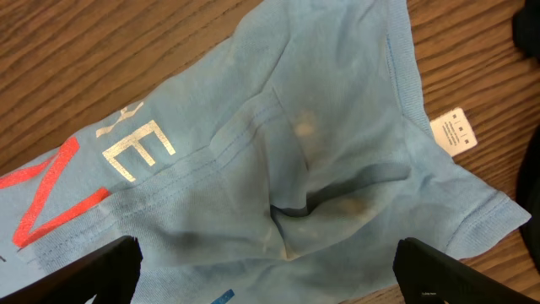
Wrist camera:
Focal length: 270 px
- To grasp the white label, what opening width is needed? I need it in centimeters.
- 2.3 centimetres.
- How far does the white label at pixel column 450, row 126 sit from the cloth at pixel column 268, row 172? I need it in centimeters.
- 11.8 centimetres.
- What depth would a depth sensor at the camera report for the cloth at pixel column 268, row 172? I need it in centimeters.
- 15.6 centimetres.
